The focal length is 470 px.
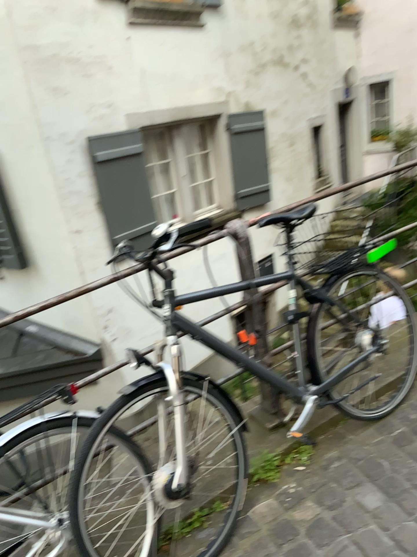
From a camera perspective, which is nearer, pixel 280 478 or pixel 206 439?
pixel 280 478

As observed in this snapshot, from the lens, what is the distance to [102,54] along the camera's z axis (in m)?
4.31

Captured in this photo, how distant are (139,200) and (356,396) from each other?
3.22 m

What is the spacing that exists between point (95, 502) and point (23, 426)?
0.46 meters

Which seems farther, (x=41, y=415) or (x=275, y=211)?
(x=275, y=211)

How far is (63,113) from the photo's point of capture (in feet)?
13.3

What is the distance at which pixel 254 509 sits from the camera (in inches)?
70.0

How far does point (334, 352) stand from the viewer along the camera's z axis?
219 cm

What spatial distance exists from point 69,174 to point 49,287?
3.97 feet

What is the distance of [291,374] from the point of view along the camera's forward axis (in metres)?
2.06

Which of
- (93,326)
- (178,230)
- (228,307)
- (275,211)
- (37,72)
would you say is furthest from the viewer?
(93,326)

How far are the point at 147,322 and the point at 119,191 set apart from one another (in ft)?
4.32

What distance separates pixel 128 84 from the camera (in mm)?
4590

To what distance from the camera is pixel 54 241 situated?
14.6 feet

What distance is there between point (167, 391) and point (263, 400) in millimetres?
692

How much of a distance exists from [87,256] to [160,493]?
310cm

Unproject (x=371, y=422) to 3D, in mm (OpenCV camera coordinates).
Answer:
(729, 652, 2094)

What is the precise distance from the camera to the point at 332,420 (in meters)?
2.14

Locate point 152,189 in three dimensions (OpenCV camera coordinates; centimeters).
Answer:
(-61, -92, 492)

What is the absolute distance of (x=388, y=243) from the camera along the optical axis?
5.97 ft

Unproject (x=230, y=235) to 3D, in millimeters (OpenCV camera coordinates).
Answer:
(83, -166, 1850)

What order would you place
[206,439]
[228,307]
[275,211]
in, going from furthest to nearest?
1. [206,439]
2. [275,211]
3. [228,307]

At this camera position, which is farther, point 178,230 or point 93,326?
point 93,326
